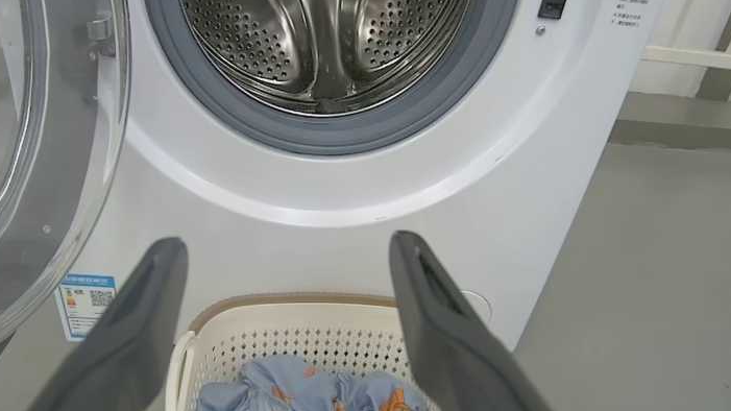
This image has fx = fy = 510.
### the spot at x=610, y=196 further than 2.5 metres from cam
no

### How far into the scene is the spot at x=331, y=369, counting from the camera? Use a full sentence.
The z-distance from the camera to the spot at x=331, y=369 is 62.0 centimetres.

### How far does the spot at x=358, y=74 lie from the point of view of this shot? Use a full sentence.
The spot at x=358, y=74 has a depth from the camera of 50.0 centimetres.

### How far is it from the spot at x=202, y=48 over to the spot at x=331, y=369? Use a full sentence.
The actual distance between the spot at x=202, y=48 and the spot at x=331, y=369 is close to 39.1 centimetres.

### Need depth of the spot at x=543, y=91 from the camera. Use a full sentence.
The estimated depth of the spot at x=543, y=91 from the camera is 50.5 centimetres.

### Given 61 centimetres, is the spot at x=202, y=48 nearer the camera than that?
yes

